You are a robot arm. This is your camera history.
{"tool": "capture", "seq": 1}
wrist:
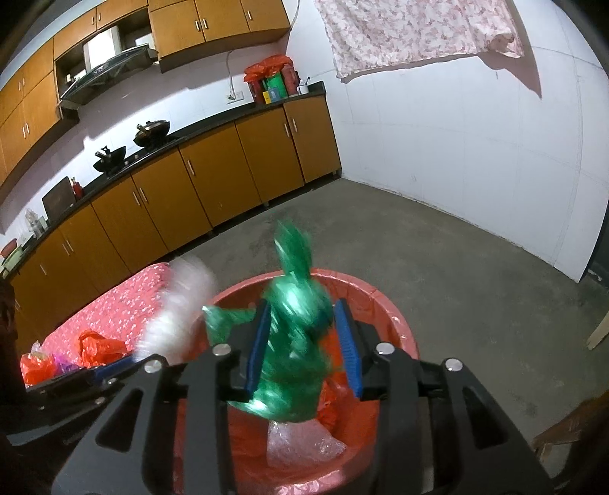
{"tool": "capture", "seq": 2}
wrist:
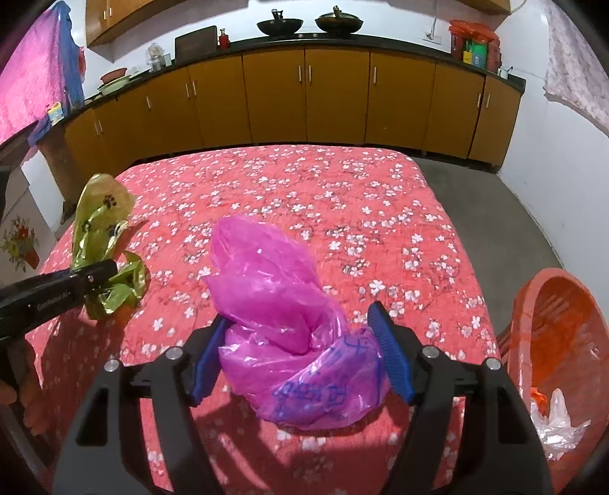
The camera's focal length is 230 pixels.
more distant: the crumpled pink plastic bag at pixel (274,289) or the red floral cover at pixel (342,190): red floral cover
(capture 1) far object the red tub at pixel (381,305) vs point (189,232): point (189,232)
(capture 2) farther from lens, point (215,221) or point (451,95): point (451,95)
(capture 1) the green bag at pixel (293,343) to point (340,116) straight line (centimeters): 178
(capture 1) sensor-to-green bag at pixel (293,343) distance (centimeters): 10
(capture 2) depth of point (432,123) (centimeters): 118
